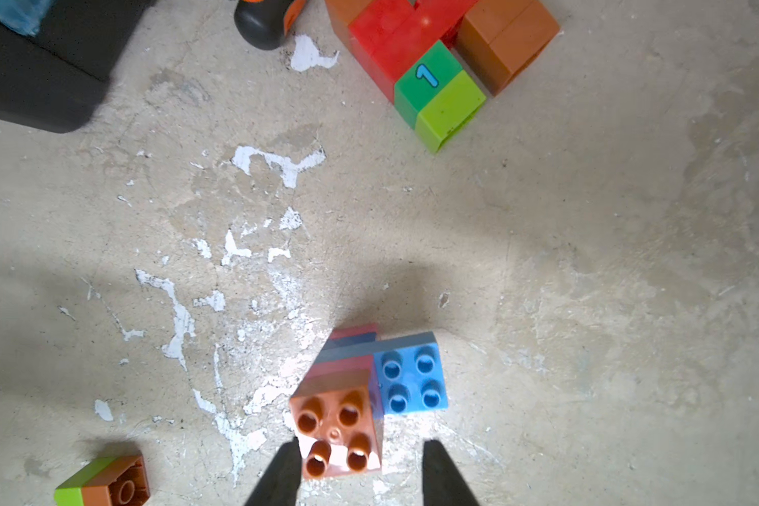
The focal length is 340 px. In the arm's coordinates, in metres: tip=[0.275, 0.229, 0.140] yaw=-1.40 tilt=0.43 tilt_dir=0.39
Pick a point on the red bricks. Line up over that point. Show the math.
Red bricks: pixel (380, 19)
Where the gripper would land: (369, 402)
Error right in the image: about 0.000 m
Error up in the image: about 0.169 m
Image right, in the arm's axes = (cos(yaw), sin(yaw)) = (cos(-1.40), sin(-1.40)) = (0.170, -0.985)
Image up, in the arm's axes = (-sin(yaw), cos(yaw)) = (0.985, 0.170)
Move = error right * image right + error up * image up = 0.000 * (0.170, -0.985) + 0.169 * (0.985, 0.170) = (0.166, 0.029) m
New position = tip + move = (0.275, 0.229) + (0.166, 0.029) = (0.441, 0.258) m
Distance to move = sqrt(0.166^2 + 0.029^2) = 0.169 m
Lined up before moving (within 0.02 m)? 0.169 >= 0.02, so no
